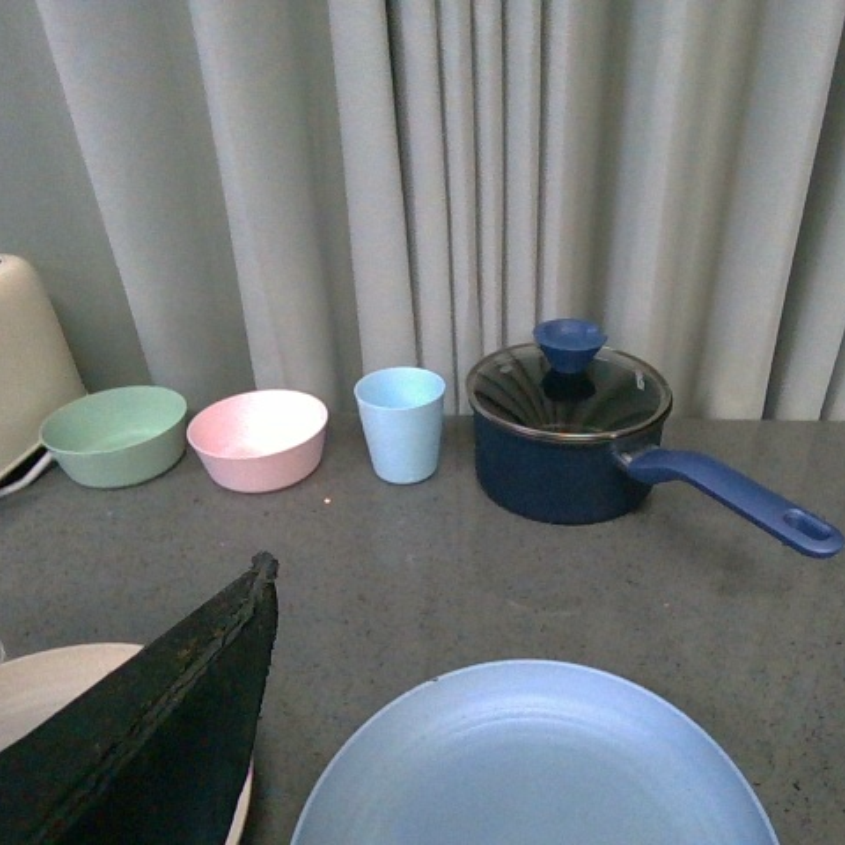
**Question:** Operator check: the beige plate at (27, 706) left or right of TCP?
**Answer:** left

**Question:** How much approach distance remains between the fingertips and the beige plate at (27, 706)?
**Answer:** 18.1 cm

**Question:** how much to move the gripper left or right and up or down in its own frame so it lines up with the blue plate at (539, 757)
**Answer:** right 1.1 cm, down 27.2 cm

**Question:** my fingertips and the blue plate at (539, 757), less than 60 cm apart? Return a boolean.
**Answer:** true

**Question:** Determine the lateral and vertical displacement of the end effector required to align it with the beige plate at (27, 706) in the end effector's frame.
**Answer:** left 27.4 cm, down 25.7 cm

